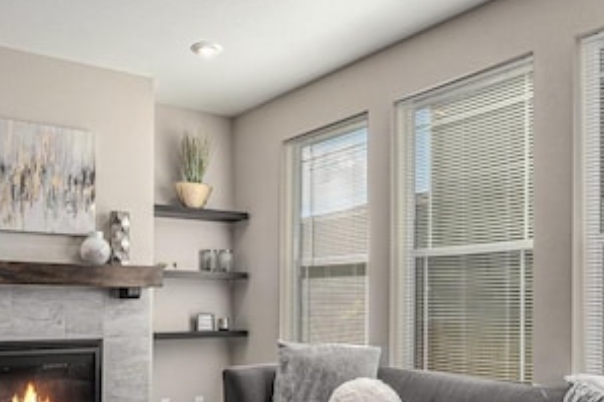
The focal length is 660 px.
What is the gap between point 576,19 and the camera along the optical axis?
325 centimetres

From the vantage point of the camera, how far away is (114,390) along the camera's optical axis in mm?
3980

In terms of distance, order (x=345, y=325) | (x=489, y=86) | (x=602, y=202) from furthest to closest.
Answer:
1. (x=345, y=325)
2. (x=489, y=86)
3. (x=602, y=202)

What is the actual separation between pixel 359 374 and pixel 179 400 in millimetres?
1883

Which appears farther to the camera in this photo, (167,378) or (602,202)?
(167,378)

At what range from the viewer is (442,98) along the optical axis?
3958 millimetres

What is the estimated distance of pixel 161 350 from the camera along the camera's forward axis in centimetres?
480

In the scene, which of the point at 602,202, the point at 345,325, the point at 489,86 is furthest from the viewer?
the point at 345,325

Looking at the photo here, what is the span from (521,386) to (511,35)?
171cm

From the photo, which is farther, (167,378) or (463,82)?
(167,378)

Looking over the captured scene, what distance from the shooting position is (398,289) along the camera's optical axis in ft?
13.1

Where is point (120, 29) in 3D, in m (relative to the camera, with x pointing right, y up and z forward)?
(-1.02, 0.94, 3.73)

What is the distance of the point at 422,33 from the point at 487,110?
61cm

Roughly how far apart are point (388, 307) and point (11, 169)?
2.40m

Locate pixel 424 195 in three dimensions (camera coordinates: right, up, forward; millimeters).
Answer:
(700, 11, 4001)

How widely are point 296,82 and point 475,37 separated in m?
1.43

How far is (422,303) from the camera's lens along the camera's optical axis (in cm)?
391

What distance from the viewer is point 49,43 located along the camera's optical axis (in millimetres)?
3876

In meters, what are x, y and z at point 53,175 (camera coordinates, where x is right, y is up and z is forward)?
(-1.52, 0.15, 3.94)

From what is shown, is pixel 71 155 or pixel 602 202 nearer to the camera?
pixel 602 202

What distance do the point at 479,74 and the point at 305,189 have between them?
64.2 inches

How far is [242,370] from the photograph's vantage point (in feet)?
11.9

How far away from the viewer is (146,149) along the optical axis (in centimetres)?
441
